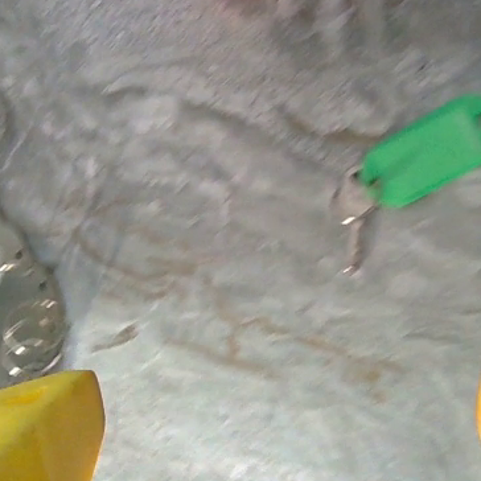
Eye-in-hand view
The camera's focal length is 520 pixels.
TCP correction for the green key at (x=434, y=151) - right 4.7 cm; up 1.5 cm
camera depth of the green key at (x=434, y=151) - 16.4 cm
